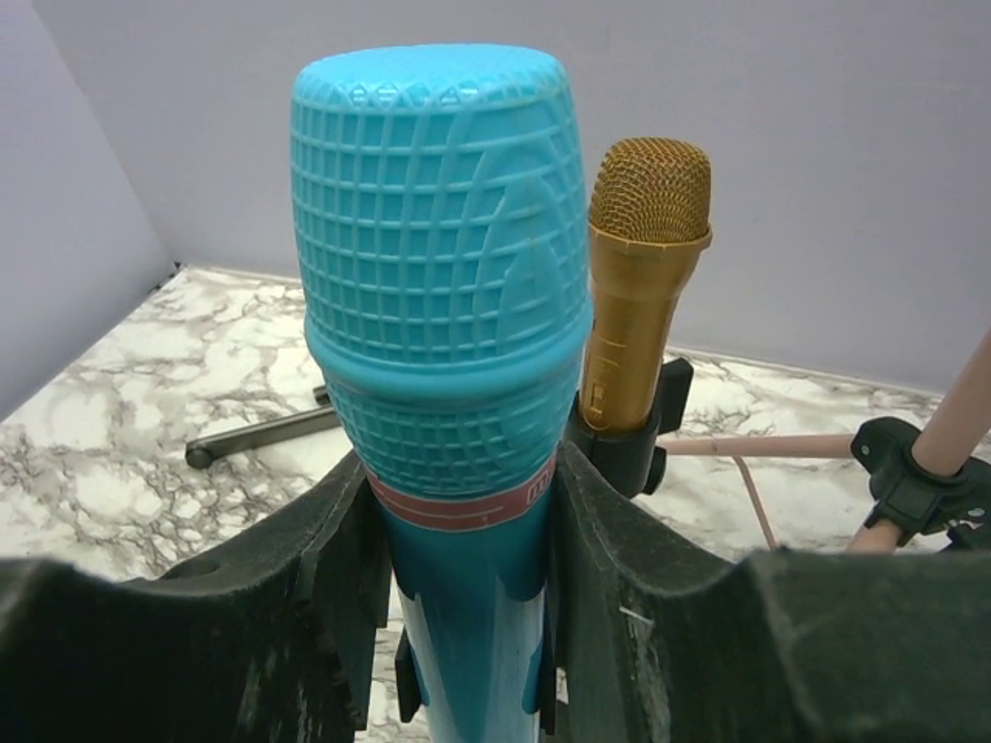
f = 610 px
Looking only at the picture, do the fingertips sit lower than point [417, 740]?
nope
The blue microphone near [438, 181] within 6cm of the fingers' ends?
nope
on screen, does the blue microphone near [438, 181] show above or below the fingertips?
above
